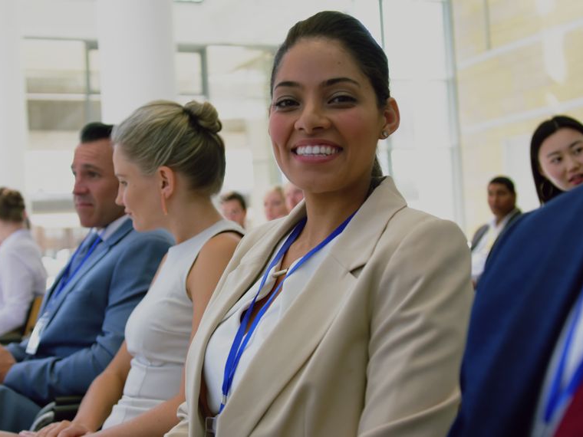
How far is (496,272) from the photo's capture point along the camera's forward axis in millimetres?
993

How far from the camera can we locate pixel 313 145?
1.80 meters

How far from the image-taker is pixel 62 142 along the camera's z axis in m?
14.2

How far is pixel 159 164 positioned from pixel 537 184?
1.83 metres

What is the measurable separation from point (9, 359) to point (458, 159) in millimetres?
13743

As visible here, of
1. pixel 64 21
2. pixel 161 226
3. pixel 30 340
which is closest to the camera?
pixel 161 226

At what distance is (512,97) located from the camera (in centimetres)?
1463

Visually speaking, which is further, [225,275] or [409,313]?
[225,275]

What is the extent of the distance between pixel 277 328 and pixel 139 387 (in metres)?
0.96

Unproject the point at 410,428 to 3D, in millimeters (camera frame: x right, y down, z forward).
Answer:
(203, 362, 1385)

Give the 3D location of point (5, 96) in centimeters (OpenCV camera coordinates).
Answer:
(-418, -178, 1167)

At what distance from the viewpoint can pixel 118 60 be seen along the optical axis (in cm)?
561

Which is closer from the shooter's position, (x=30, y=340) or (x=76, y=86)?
(x=30, y=340)

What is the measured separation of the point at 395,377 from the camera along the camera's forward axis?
1.42 m

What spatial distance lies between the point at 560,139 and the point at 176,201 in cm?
176

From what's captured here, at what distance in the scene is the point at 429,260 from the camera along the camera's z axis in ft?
4.95

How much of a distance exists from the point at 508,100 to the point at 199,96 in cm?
567

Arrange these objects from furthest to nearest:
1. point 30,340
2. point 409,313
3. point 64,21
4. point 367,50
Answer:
1. point 64,21
2. point 30,340
3. point 367,50
4. point 409,313

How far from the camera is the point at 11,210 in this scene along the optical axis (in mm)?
5170

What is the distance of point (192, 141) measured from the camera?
8.20 feet

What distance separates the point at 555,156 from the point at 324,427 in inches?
89.2

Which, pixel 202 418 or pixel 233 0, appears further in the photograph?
pixel 233 0

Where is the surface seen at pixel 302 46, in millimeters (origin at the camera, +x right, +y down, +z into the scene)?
(25, -390, 1823)
